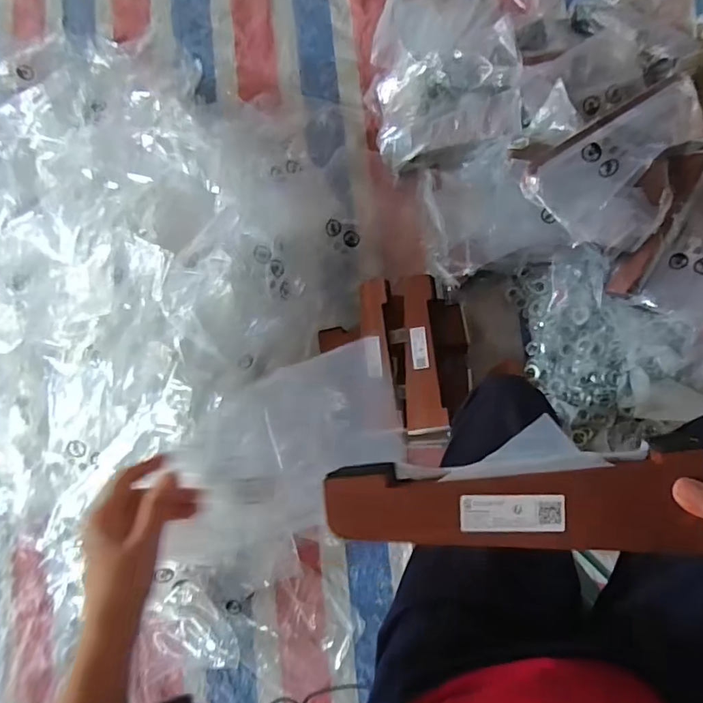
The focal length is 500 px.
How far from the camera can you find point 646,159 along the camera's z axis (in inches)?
30.27

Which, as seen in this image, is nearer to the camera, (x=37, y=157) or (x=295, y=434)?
(x=295, y=434)

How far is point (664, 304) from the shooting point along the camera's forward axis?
868 millimetres

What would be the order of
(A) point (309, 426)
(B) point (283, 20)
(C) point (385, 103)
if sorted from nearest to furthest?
(A) point (309, 426) → (C) point (385, 103) → (B) point (283, 20)

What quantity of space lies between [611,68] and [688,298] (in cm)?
47.0

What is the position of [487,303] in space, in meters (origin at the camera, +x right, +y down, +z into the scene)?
(0.289, -0.091, 1.028)

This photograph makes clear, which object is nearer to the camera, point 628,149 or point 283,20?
point 628,149

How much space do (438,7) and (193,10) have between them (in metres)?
0.59

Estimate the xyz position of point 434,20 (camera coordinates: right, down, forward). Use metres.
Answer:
(0.192, -0.680, 1.158)

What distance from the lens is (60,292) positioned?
3.550 feet

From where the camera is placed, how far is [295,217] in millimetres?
1044

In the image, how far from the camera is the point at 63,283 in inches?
42.51

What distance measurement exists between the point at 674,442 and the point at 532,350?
636 millimetres

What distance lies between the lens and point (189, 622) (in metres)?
0.96

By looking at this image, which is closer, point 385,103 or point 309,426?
point 309,426

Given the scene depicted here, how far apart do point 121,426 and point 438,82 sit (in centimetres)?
91.3

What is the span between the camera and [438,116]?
108.9 centimetres

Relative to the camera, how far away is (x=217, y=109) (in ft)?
3.88

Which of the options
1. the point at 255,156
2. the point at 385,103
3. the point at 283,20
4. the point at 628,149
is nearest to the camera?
the point at 628,149

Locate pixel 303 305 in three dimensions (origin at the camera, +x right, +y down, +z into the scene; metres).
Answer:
(-0.080, -0.077, 1.021)

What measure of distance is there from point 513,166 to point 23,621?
1.38m

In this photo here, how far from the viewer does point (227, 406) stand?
0.97m

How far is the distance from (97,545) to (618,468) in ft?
1.37
